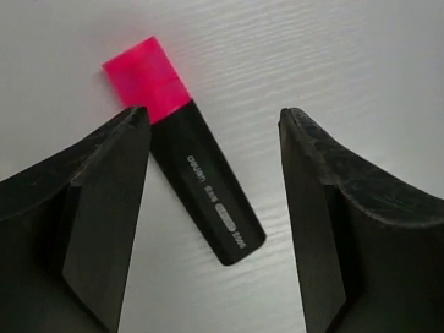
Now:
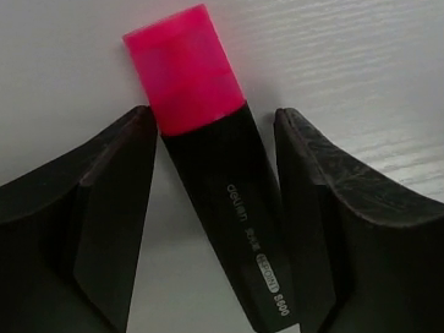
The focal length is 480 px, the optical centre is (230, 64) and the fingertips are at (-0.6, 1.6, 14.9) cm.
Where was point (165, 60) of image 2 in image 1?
[137, 75]
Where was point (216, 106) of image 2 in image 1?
[170, 104]
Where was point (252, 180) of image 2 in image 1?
[206, 152]
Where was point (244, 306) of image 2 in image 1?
[211, 245]
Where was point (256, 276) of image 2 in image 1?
[216, 220]
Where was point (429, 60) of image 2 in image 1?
[321, 61]
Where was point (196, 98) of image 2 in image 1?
[155, 99]
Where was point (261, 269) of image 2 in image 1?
[220, 215]
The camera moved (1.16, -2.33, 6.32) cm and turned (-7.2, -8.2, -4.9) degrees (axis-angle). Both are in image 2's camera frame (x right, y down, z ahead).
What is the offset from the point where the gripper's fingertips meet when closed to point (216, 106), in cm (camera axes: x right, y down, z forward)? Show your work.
Match in image 1: (170, 104)
Lens distortion: small
Corrected for the turn = (170, 104) rotated by (7.2, 8.2, 4.9) degrees = (238, 41)
Shift in y = 41 - 106 = -65 px
Pixels from centre = 41 - 64 = -23 px
Depth = (focal length · move down - pixels from centre · move ahead) / shift = (480 · (-2.33) - (-23) · 6.32) / (-65) = (-1118.4 - (-145.36)) / (-65) = -973.04 / (-65) = 15.0 cm
Right of the camera = (x - centre x) · depth / focal length = (216 - 230) · 15.0 / 480 = -0.4 cm
Down from the camera = (y - centre y) · depth / focal length = (106 - 64) · 15.0 / 480 = 1.3 cm
Offset = (right, down, depth) - fingertips = (-0.4, 1.3, 15.0) - (-0.6, 1.6, 14.9) = (0.2, -0.3, 0.1) cm
Would the fingertips close on that exact spot? yes
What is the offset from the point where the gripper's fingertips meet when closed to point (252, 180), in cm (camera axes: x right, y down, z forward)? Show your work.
Match in image 1: (206, 152)
Lens distortion: small
Corrected for the turn = (206, 152) rotated by (7.2, 8.2, 4.9) degrees = (270, 91)
Shift in y = 91 - 180 = -89 px
Pixels from centre = 91 - 64 = 27 px
Depth = (focal length · move down - pixels from centre · move ahead) / shift = (480 · (-2.33) - 27 · 6.32) / (-89) = (-1118.4 - 170.64) / (-89) = -1289.04 / (-89) = 14.5 cm
Right of the camera = (x - centre x) · depth / focal length = (252 - 230) · 14.5 / 480 = 0.7 cm
Down from the camera = (y - centre y) · depth / focal length = (180 - 64) · 14.5 / 480 = 3.5 cm
Offset = (right, down, depth) - fingertips = (0.7, 3.5, 14.5) - (-0.6, 1.6, 14.9) = (1.3, 1.9, -0.4) cm
Would the fingertips close on that exact spot? yes
